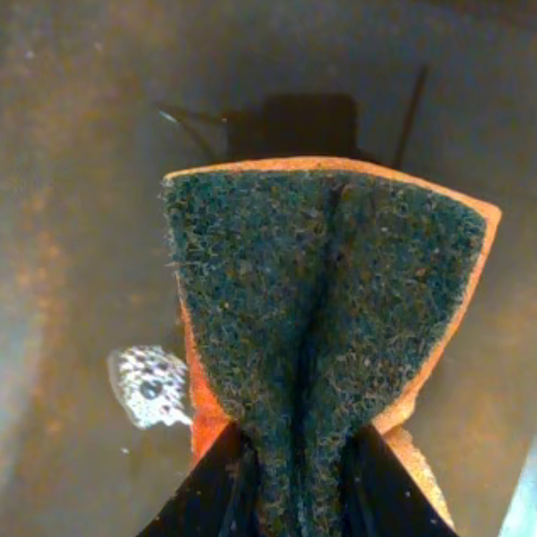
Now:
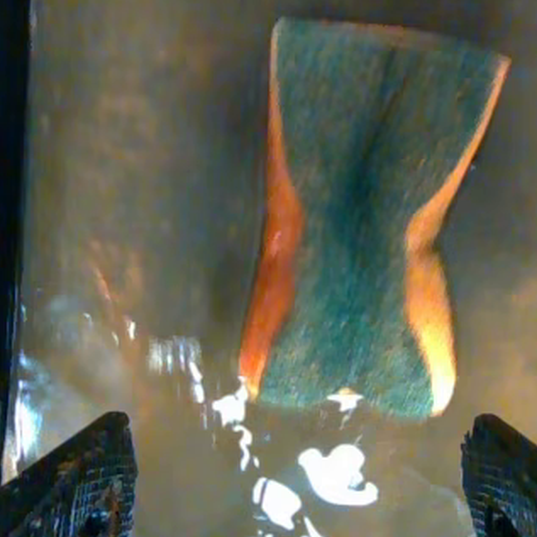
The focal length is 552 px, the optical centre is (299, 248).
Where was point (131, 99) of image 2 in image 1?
[78, 60]
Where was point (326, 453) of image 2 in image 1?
hidden
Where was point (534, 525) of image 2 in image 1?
on the gripper
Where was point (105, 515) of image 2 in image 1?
on the gripper
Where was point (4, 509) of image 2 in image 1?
on the gripper
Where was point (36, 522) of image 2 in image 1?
on the gripper
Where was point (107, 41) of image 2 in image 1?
out of view
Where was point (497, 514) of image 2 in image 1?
on the gripper
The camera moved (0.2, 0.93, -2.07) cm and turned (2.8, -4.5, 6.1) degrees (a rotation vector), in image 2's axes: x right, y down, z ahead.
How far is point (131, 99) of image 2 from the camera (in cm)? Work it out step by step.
In image 1: (78, 60)
Lens distortion: small
Without the rotation = (78, 60) rotated by (-2.8, 4.5, -6.1) degrees = (113, 116)
Shift in x = 113 - 131 = -18 px
Pixels from centre = 113 - 299 = -186 px
Depth = (focal length * move right - pixels from centre * move ahead) / shift = (552 * 0.2 - (-186) * (-2.07)) / (-18) = (110.4 - 385.02) / (-18) = -274.62 / (-18) = 15.3 cm
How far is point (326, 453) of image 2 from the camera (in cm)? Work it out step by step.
In image 1: hidden, so can't triangulate
Estimated depth ~ 16.1 cm
